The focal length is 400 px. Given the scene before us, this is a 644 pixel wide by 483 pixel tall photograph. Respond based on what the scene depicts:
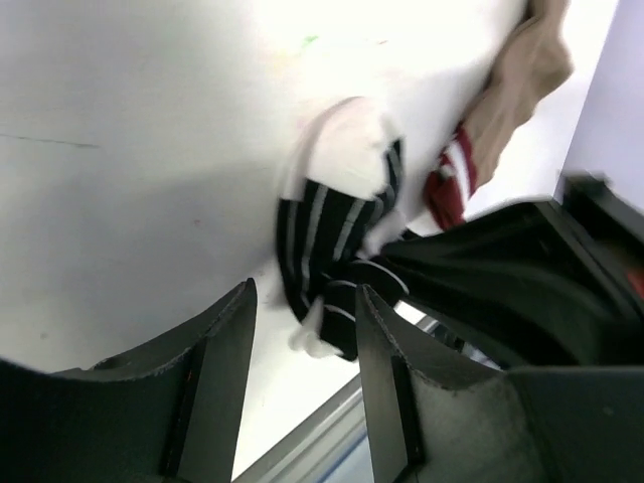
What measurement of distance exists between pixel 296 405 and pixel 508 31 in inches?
11.14

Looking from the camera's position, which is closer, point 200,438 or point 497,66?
point 200,438

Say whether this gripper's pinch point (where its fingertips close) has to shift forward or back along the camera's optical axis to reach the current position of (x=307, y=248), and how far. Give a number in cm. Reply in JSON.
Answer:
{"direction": "forward", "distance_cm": 2.2}

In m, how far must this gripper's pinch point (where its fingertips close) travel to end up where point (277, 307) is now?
0.04

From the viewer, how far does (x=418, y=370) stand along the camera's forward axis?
69 millimetres

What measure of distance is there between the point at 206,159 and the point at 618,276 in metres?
0.14

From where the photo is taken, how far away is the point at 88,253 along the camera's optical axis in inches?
4.47

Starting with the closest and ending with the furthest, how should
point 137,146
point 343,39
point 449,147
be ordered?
point 137,146 < point 343,39 < point 449,147

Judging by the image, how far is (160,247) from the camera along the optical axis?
0.13 m

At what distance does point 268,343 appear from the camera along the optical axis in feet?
0.64

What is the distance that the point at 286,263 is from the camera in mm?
175

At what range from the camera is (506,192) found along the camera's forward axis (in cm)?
39.8

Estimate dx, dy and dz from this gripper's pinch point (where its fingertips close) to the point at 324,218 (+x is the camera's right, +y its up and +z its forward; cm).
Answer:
(0.8, 2.8, 2.0)

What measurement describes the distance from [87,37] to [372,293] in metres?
0.10

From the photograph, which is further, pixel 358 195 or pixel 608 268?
pixel 358 195

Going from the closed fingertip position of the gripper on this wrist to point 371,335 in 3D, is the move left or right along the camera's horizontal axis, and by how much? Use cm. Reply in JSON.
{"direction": "right", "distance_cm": 1.9}

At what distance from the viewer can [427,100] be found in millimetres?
222

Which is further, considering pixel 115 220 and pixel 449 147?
pixel 449 147

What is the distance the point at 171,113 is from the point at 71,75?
2.7cm

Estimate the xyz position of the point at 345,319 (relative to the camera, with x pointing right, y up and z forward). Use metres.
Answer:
(0.011, -0.032, 0.169)

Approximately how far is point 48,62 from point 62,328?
73mm

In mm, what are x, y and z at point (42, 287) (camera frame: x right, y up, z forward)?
(-77, -12, 108)

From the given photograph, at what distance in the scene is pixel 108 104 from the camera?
0.340 feet

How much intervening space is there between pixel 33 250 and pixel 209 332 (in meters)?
0.05

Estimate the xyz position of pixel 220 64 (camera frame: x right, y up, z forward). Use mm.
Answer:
(-31, 57, 124)

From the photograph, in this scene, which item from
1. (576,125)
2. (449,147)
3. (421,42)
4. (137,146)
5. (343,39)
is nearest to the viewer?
(137,146)

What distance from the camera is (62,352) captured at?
0.388ft
